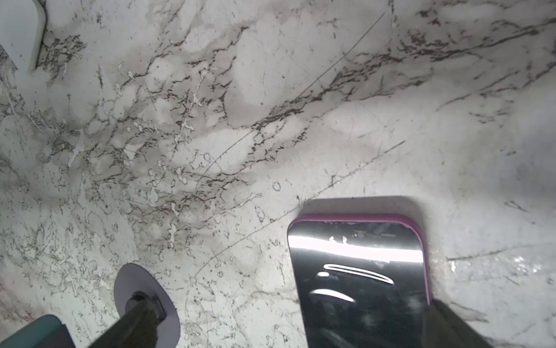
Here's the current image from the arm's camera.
the spot at (412, 202)–the spot at (178, 81) distance (centimetres): 15.6
camera depth of the spot at (528, 323) (centimetres): 12.6
the spot at (412, 202) camera range (centimetres): 13.6
